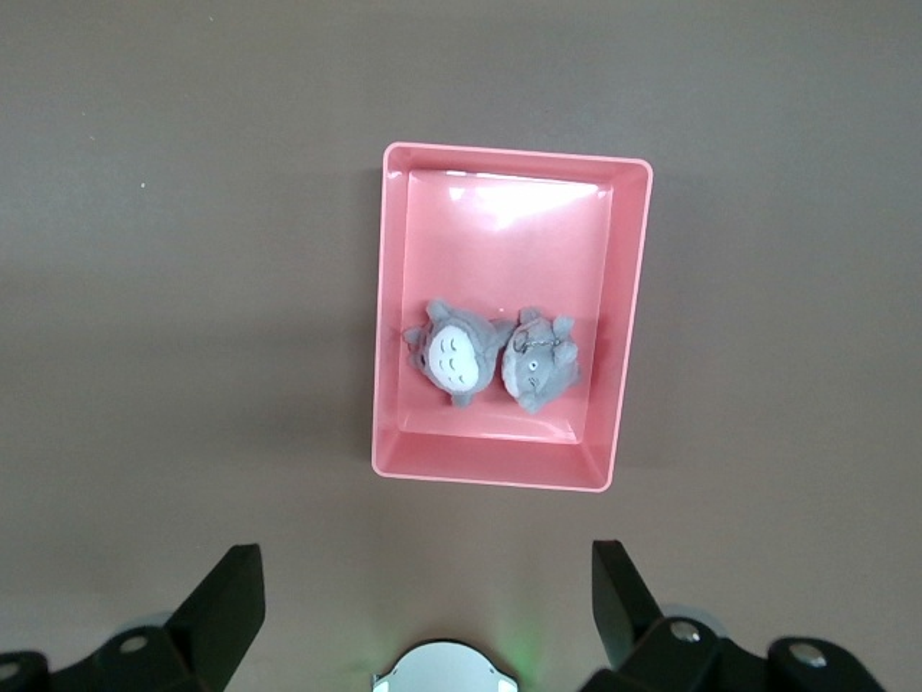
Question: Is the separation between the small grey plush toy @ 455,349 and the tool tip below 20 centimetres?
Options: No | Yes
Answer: No

